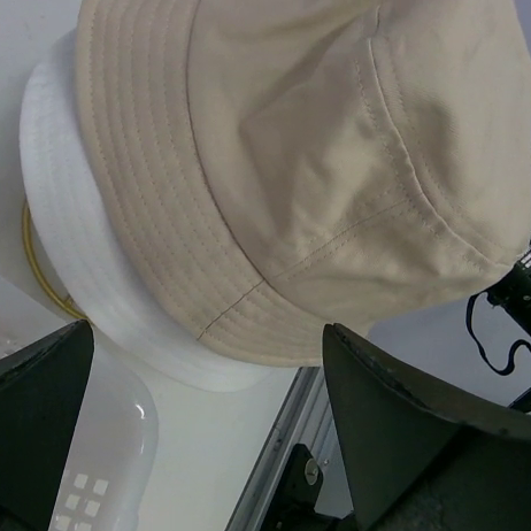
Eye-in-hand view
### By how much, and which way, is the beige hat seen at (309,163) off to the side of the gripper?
3.7 centimeters to the right

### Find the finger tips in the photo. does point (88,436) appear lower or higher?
lower

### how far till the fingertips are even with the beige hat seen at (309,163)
approx. 6.1 centimeters

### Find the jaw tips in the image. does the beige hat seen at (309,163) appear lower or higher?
higher

